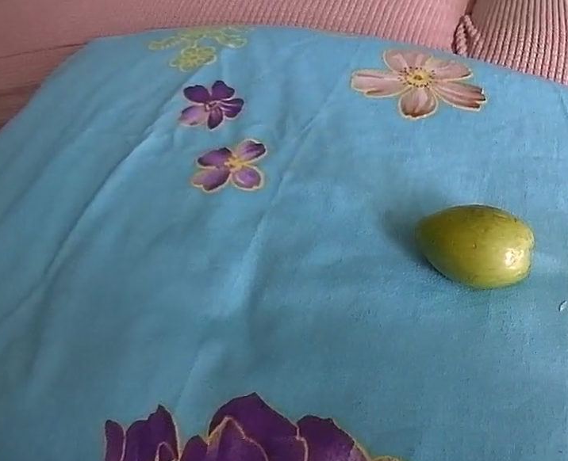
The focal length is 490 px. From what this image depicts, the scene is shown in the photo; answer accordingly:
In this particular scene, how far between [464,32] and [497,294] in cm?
34.8

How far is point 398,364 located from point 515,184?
12.9 cm

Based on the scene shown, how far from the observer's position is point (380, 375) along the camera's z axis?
181 millimetres

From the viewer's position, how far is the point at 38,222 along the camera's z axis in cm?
24.9

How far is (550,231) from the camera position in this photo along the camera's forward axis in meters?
0.222

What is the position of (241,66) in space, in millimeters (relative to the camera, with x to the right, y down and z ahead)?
(-34, -115, 329)

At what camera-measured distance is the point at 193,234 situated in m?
0.234

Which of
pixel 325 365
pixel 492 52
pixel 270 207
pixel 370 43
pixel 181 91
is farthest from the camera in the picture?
pixel 492 52

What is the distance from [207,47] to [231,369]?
256 millimetres

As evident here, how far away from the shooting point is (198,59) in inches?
13.36

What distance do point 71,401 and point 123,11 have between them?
0.440 m

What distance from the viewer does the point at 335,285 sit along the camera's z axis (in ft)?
0.691

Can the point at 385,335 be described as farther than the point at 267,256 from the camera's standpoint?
No

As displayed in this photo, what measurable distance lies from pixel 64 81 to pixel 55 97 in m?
0.022

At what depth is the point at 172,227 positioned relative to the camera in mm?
238

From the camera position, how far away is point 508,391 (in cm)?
17.0

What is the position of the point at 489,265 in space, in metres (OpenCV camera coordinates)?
(0.086, 0.013, 0.191)

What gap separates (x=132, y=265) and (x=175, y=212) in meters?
0.036

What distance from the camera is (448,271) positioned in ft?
0.663

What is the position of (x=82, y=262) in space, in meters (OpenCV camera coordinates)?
(-0.101, 0.011, 0.228)

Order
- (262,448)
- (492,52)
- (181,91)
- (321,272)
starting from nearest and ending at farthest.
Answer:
(262,448)
(321,272)
(181,91)
(492,52)

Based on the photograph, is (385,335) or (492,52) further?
(492,52)
